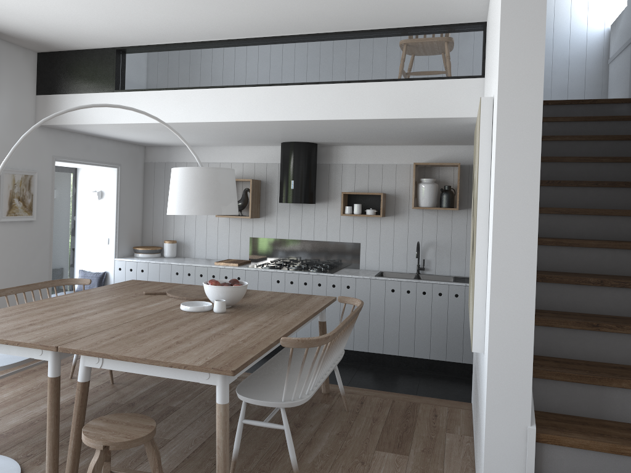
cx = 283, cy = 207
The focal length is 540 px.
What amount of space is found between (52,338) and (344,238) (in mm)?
3910

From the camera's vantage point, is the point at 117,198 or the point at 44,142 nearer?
the point at 44,142

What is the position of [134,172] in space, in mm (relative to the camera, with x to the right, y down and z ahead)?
(-1877, -434, 6832)

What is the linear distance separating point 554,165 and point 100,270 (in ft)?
16.6

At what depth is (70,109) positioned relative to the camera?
301 centimetres

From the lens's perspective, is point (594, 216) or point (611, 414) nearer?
point (611, 414)

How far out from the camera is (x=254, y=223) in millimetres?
6554

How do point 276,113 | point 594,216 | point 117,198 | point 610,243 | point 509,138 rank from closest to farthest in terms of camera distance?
point 509,138 < point 610,243 < point 594,216 < point 276,113 < point 117,198

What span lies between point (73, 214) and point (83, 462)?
13.5 feet

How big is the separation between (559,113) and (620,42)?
40.7 inches

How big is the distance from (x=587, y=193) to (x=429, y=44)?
1.57 metres

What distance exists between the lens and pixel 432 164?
18.5ft

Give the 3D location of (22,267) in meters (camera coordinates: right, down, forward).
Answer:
(-2.46, 0.57, 5.13)

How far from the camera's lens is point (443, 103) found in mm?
4053

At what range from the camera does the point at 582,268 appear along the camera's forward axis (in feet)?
10.5

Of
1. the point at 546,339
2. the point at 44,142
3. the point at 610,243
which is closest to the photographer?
the point at 546,339

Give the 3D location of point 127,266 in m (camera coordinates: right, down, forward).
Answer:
(-1.86, 0.71, 6.45)

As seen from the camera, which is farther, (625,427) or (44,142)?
(44,142)

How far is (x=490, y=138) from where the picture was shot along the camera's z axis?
8.47 feet

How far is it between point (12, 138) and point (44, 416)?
8.45ft

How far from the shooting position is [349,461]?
3.14 metres

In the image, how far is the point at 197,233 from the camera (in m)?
6.79

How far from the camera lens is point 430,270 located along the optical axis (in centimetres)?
592
